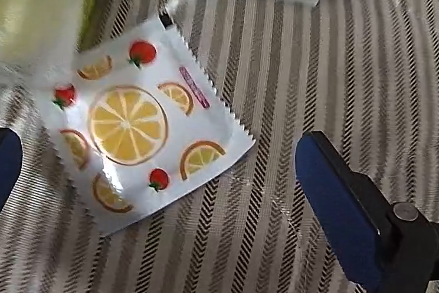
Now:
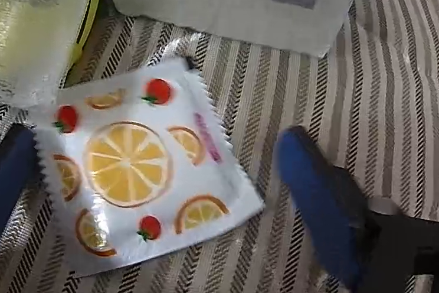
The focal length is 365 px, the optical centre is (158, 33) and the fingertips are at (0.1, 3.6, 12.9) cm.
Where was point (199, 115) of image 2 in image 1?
[184, 68]
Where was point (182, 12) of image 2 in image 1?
out of view
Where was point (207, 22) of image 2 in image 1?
out of view
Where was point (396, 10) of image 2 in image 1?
out of view
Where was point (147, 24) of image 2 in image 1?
out of view
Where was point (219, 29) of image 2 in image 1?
out of view
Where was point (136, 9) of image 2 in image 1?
out of view
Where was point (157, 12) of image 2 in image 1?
out of view
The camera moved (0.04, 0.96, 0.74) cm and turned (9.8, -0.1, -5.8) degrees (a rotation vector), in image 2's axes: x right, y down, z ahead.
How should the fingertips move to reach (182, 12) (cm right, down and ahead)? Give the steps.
Match in image 1: out of view, so can't triangulate
Estimated depth ≈ 13.6 cm
Right of the camera = (x − centre x) × depth ÷ focal length = (182 − 158) × 13.6 ÷ 365 = 0.9 cm
Down from the camera = (y − centre y) × depth ÷ focal length = (12 − 33) × 13.6 ÷ 365 = -0.8 cm
From the fingertips = (right, down, depth) − fingertips = (0.9, -0.8, 13.6) − (0.1, 3.6, 12.9) = (0.8, -4.4, 0.7) cm
Between the fingers? no
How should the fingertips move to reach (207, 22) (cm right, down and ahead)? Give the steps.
Match in image 1: out of view, so can't triangulate
Estimated depth ≈ 13.6 cm
Right of the camera = (x − centre x) × depth ÷ focal length = (207 − 158) × 13.6 ÷ 365 = 1.8 cm
Down from the camera = (y − centre y) × depth ÷ focal length = (22 − 33) × 13.6 ÷ 365 = -0.4 cm
From the fingertips = (right, down, depth) − fingertips = (1.8, -0.4, 13.6) − (0.1, 3.6, 12.9) = (1.7, -4.0, 0.7) cm
Between the fingers? no
